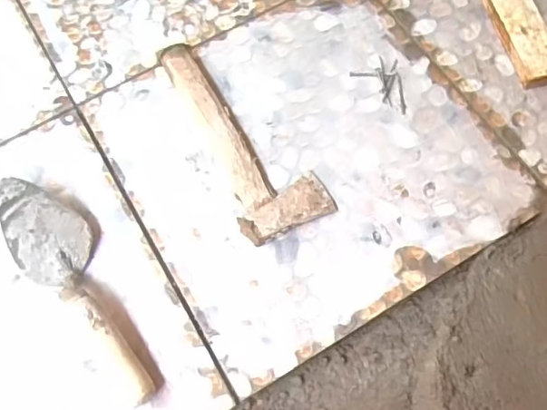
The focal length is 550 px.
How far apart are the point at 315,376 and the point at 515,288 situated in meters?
0.231

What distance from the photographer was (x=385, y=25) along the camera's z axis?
27.89 inches

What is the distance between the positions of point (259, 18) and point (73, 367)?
475 millimetres

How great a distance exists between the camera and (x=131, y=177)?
25.12 inches

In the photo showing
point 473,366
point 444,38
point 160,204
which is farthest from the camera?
point 444,38

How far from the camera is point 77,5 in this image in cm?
73.7

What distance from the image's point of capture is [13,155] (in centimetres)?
65.2

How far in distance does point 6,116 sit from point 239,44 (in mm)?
300

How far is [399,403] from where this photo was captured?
557 mm

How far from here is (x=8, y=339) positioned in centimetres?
56.5

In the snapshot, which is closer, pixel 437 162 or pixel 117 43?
pixel 437 162

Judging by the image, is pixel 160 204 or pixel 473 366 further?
pixel 160 204

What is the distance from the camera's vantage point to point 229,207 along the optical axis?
2.007 feet

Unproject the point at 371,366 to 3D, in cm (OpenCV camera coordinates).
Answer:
(10.1, 16.8, 57.0)

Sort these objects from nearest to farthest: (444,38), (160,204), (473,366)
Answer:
(473,366), (160,204), (444,38)

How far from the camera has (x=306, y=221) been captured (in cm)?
59.7

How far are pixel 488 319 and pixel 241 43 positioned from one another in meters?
0.439

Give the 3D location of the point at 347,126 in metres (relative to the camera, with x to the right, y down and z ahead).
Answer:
(0.088, -0.093, 0.653)

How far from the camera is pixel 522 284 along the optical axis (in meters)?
0.582

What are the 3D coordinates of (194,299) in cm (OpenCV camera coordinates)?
(-8.3, 10.0, 58.0)

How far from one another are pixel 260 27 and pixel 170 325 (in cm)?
39.2

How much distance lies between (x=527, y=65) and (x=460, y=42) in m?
0.088

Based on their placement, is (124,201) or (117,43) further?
(117,43)
